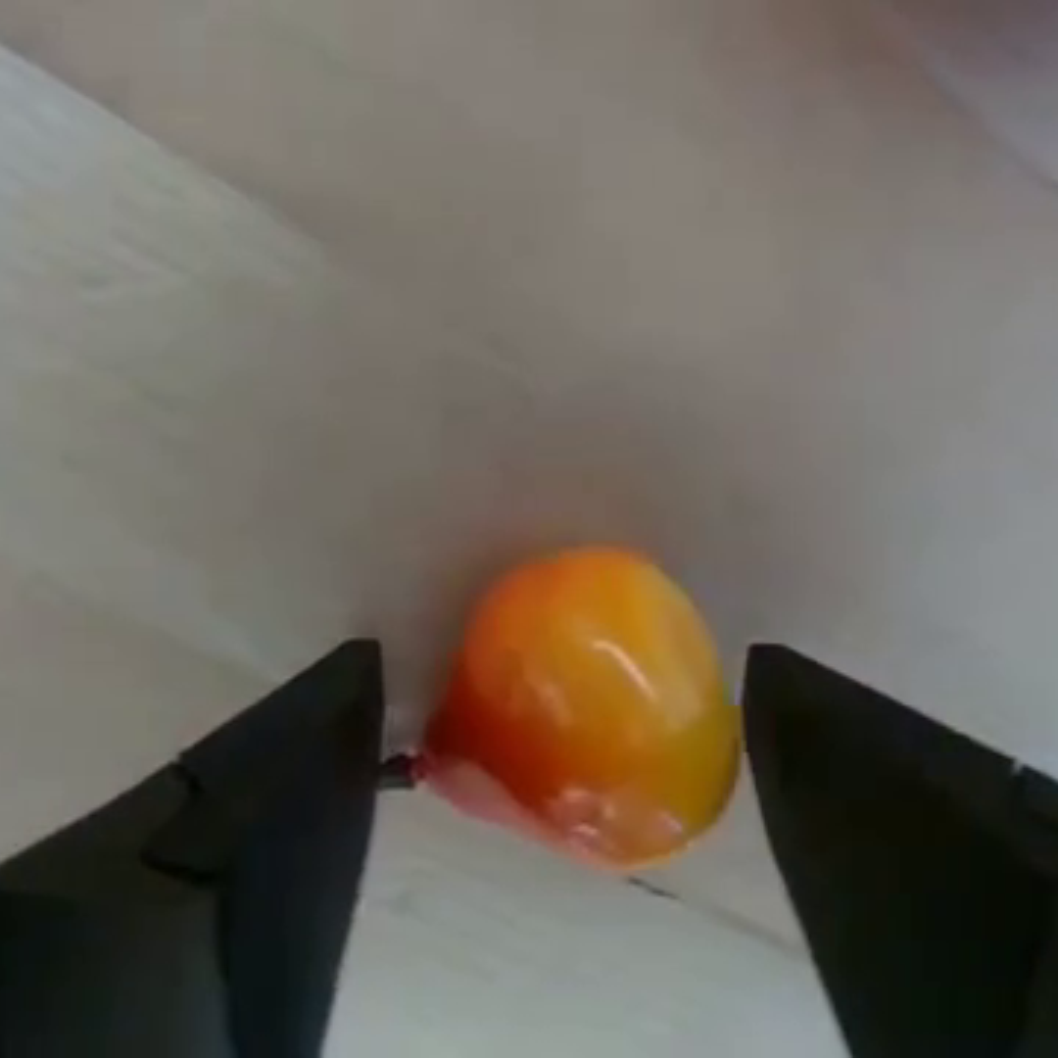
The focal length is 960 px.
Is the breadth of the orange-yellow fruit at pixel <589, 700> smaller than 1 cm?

no

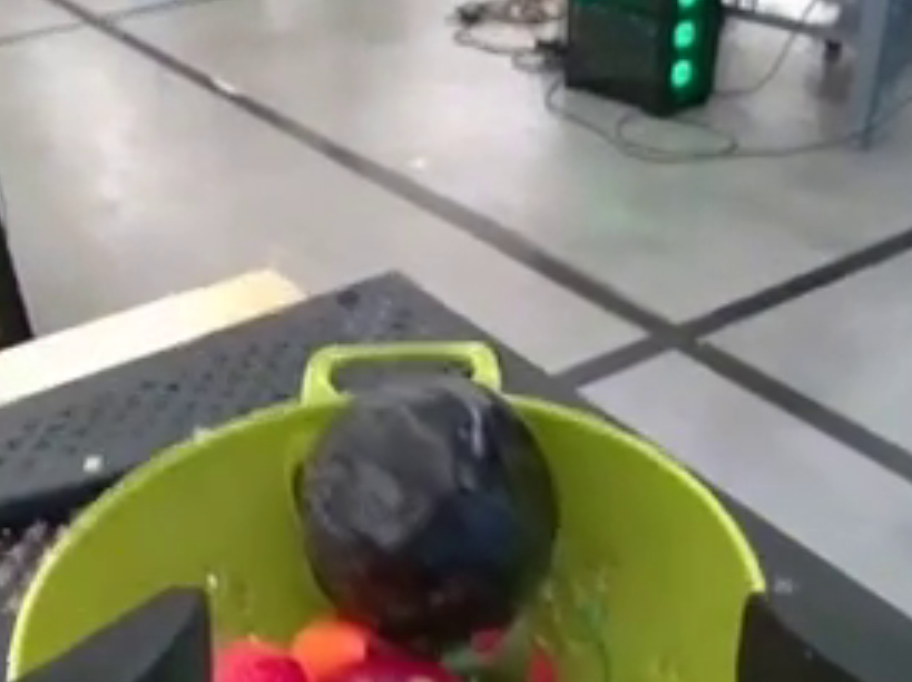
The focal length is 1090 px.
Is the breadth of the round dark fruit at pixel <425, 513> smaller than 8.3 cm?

yes

